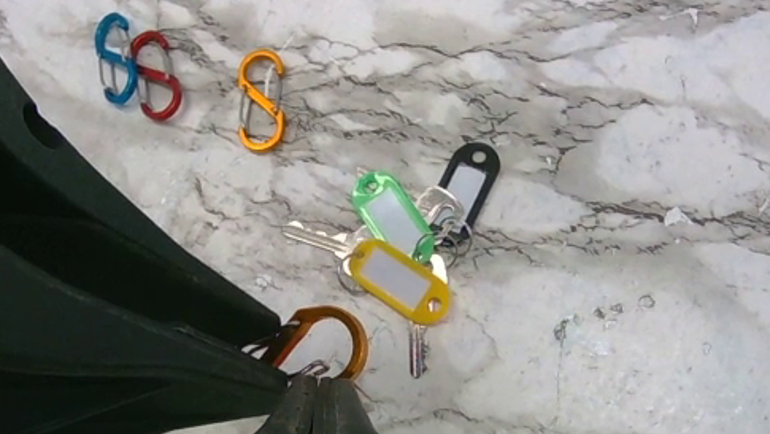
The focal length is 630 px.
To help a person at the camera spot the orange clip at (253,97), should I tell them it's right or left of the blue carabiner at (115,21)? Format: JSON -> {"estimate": "right"}
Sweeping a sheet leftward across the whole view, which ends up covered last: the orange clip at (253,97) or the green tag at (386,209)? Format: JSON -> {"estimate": "the orange clip"}
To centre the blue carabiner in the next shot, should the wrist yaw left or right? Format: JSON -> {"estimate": "left"}
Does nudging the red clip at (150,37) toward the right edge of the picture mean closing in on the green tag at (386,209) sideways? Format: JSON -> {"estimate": "yes"}
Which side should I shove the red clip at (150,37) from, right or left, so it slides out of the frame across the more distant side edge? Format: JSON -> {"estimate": "left"}
